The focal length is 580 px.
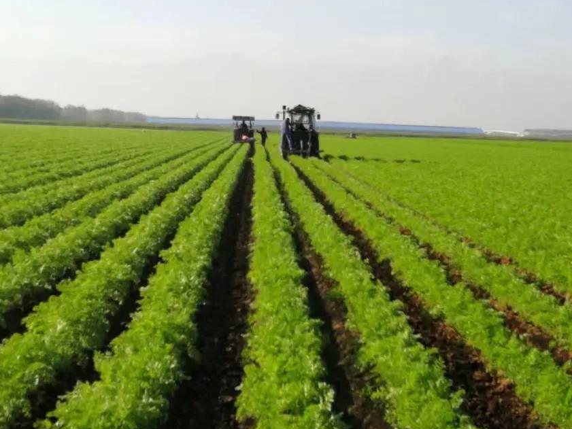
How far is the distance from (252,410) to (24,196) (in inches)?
611

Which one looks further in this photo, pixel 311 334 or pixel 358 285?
pixel 358 285

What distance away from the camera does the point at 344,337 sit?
9263mm

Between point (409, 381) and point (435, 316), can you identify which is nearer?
point (409, 381)

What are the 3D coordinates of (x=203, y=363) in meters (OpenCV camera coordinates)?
(-1.20, 2.15, 8.36)

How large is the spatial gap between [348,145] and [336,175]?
139ft

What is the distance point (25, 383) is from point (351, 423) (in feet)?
12.6

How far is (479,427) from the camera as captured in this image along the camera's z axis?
6.82 metres

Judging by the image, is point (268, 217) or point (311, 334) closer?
point (311, 334)

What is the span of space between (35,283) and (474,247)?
11.1 metres

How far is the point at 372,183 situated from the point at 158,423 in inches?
971

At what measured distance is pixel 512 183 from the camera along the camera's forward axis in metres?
32.1

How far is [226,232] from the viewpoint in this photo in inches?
663

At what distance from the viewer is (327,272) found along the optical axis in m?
12.6

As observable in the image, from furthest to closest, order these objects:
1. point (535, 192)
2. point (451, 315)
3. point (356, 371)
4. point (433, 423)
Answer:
point (535, 192), point (451, 315), point (356, 371), point (433, 423)

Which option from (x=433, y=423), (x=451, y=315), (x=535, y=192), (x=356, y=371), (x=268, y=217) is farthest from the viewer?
(x=535, y=192)

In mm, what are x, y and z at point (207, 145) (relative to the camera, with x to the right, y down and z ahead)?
(-7973, -7011, 58782)

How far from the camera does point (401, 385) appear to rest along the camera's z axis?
24.0ft

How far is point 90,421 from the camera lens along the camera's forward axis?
5969 millimetres

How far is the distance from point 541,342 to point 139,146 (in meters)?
48.4

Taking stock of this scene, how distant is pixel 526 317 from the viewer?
34.3ft

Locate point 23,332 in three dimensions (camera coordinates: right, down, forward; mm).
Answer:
(-4077, 1827, 9025)

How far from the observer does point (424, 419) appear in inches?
253
